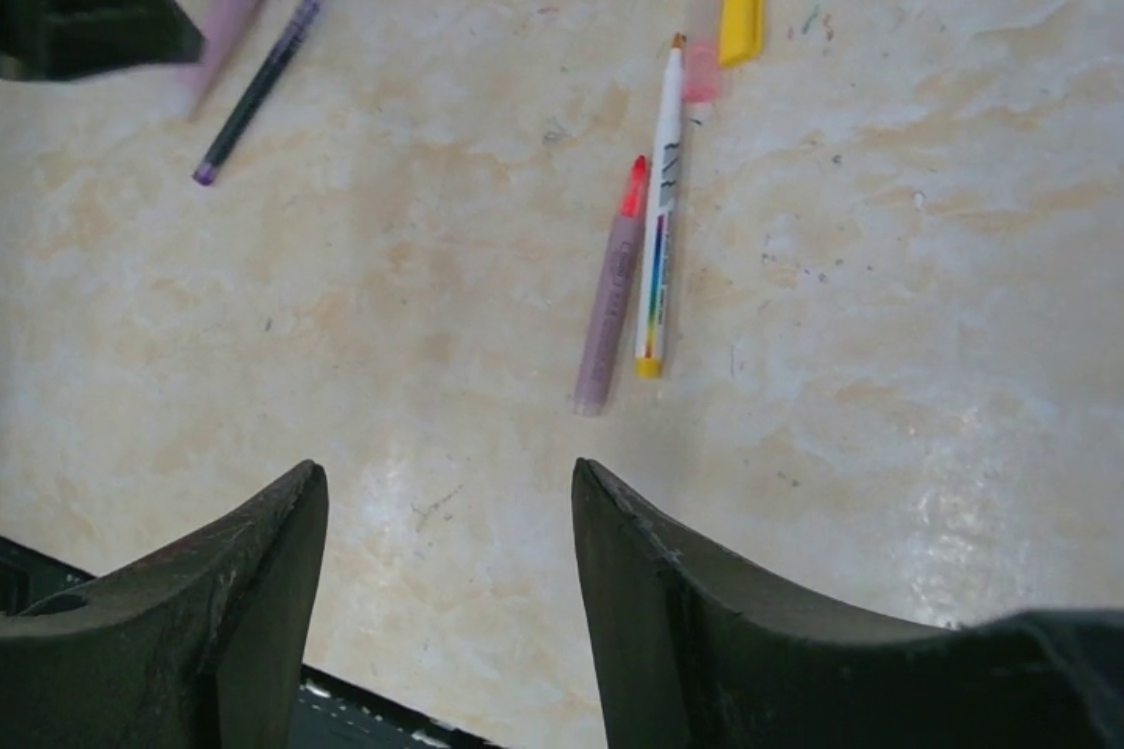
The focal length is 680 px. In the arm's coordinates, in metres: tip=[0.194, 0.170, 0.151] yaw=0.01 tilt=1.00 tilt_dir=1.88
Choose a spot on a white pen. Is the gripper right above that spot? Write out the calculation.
White pen: pixel (667, 164)
Where the gripper would land: (600, 450)
Offset right in the picture ≈ 0.030 m
Offset up in the picture ≈ 0.111 m
Picture right, in the arm's axes = (cos(yaw), sin(yaw)) = (cos(0.01), sin(0.01)) = (1.000, 0.010)
Picture up, in the arm's axes = (-sin(yaw), cos(yaw)) = (-0.010, 1.000)
Move = offset right × picture right + offset up × picture up = 0.030 × (1.000, 0.010) + 0.111 × (-0.010, 1.000) = (0.029, 0.111) m
New position = tip + move = (0.194, 0.170) + (0.029, 0.111) = (0.223, 0.281) m
Length of the move = √(0.029² + 0.111²) = 0.115 m
Lined up (within 0.02 m)? 0.115 ≥ 0.02, so no
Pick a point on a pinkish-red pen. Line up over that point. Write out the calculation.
Pinkish-red pen: pixel (625, 233)
Where the gripper would land: (600, 450)
Offset right in the picture ≈ 0.014 m
Offset up in the picture ≈ 0.085 m
Picture right, in the arm's axes = (cos(yaw), sin(yaw)) = (cos(0.01), sin(0.01)) = (1.000, 0.010)
Picture up, in the arm's axes = (-sin(yaw), cos(yaw)) = (-0.010, 1.000)
Move = offset right × picture right + offset up × picture up = 0.014 × (1.000, 0.010) + 0.085 × (-0.010, 1.000) = (0.013, 0.085) m
New position = tip + move = (0.194, 0.170) + (0.013, 0.085) = (0.207, 0.255) m
Length of the move = √(0.013² + 0.085²) = 0.086 m
Lined up to begin with (within 0.02 m)? 0.086 ≥ 0.02, so no
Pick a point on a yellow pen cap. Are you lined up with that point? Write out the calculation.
Yellow pen cap: pixel (750, 35)
Where the gripper would land: (600, 450)
Offset right in the picture ≈ 0.062 m
Offset up in the picture ≈ 0.154 m
Picture right, in the arm's axes = (cos(yaw), sin(yaw)) = (cos(0.01), sin(0.01)) = (1.000, 0.010)
Picture up, in the arm's axes = (-sin(yaw), cos(yaw)) = (-0.010, 1.000)
Move = offset right × picture right + offset up × picture up = 0.062 × (1.000, 0.010) + 0.154 × (-0.010, 1.000) = (0.060, 0.155) m
New position = tip + move = (0.194, 0.170) + (0.060, 0.155) = (0.254, 0.325) m
Length of the move = √(0.060² + 0.155²) = 0.166 m
Lined up (within 0.02 m)? 0.166 ≥ 0.02, so no
